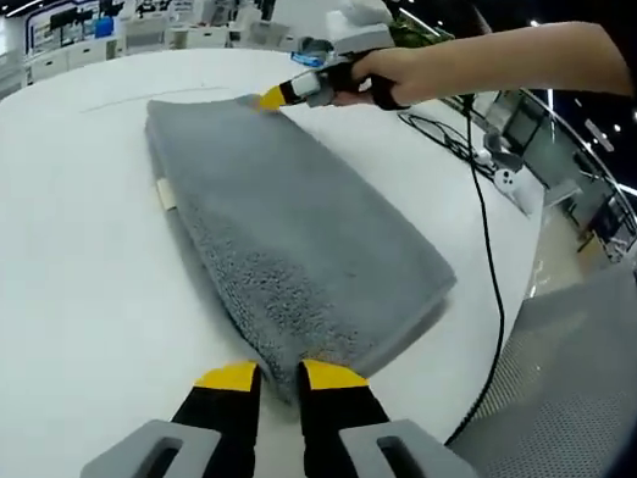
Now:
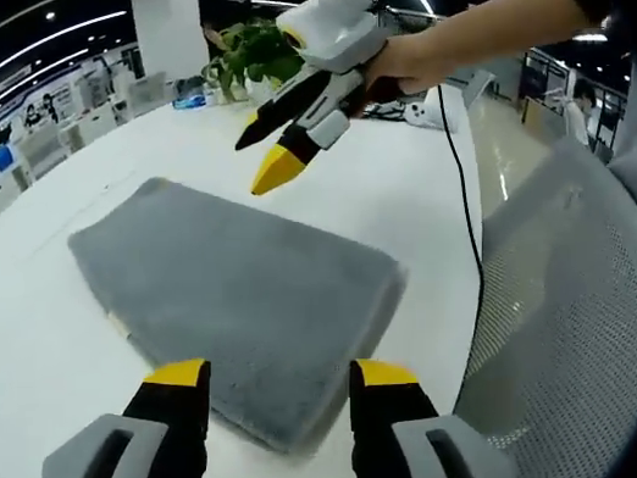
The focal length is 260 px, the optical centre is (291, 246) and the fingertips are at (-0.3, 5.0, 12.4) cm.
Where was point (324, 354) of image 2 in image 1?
[370, 323]
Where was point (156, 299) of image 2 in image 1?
[218, 190]
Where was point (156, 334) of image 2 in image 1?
[207, 217]
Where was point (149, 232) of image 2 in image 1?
[234, 134]
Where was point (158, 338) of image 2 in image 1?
[207, 221]
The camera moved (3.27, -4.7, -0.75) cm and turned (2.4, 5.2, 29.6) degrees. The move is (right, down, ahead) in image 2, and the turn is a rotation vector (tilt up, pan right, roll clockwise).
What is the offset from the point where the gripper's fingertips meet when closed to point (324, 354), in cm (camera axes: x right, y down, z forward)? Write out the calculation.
Same point in image 1: (370, 323)
Lens distortion: too large to triangulate
Depth by eye ≈ 17.2 cm
Right of the camera ≈ 2.3 cm
Down from the camera ≈ 7.7 cm
From the fingertips = (right, down, depth) − fingertips = (2.3, 7.7, 17.2) − (-0.3, 5.0, 12.4) = (2.6, 2.7, 4.8) cm
Between the fingers? no
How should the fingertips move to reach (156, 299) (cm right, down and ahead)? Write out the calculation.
Same point in image 1: (218, 190)
Lens distortion: too large to triangulate
Depth by eye ≈ 21.5 cm
Right of the camera ≈ -12.6 cm
Down from the camera ≈ 5.0 cm
From the fingertips = (right, down, depth) − fingertips = (-12.6, 5.0, 21.5) − (-0.3, 5.0, 12.4) = (-12.3, 0.0, 9.1) cm
Between the fingers? no
